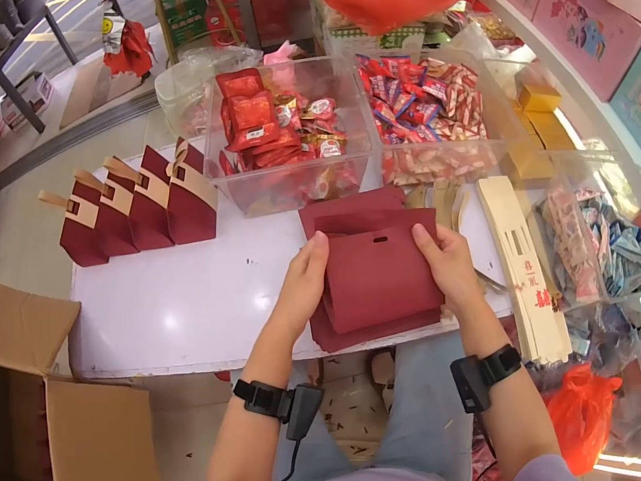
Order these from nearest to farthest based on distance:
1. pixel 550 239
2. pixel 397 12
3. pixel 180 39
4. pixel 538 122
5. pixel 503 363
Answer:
pixel 503 363 < pixel 550 239 < pixel 538 122 < pixel 397 12 < pixel 180 39

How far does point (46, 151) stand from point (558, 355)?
2402 millimetres

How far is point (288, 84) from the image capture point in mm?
1078

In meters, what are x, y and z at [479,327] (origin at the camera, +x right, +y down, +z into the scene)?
(0.194, 0.105, 0.376)

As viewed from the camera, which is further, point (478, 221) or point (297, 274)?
point (478, 221)

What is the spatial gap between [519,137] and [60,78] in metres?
2.893

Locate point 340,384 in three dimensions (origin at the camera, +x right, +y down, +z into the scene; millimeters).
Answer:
(57, 412, 918)

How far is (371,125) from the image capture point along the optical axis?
478 millimetres

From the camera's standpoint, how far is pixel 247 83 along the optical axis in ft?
1.857

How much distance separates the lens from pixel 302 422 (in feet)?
1.162

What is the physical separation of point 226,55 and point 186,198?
0.603 meters

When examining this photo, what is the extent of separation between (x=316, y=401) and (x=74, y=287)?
0.552 meters

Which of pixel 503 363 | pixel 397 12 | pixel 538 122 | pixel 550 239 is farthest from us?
pixel 397 12

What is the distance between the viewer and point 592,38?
0.502 meters

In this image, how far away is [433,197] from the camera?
1.855ft

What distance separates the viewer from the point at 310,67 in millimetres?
1098

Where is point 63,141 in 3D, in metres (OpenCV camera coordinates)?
(-1.521, -0.604, 1.526)

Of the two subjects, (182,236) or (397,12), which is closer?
(182,236)

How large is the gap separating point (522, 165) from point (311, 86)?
866mm

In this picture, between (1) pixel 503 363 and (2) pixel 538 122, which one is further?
(2) pixel 538 122

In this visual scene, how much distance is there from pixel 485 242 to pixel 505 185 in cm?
12.1

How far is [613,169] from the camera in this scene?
582 mm

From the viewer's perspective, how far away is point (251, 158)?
0.541m
